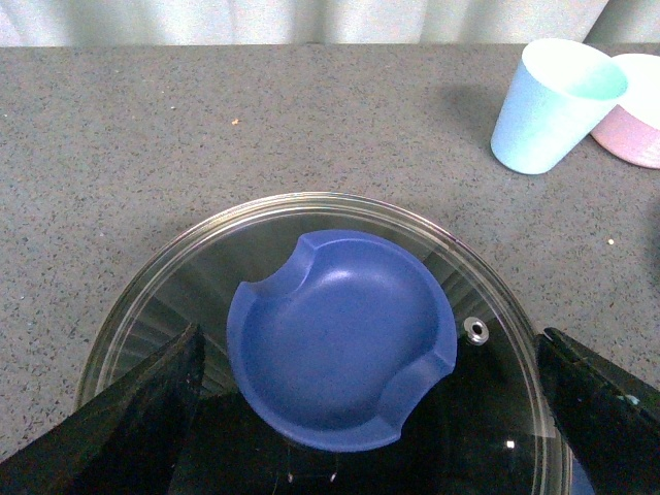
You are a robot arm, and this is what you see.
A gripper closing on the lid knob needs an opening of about 5.0 centimetres.
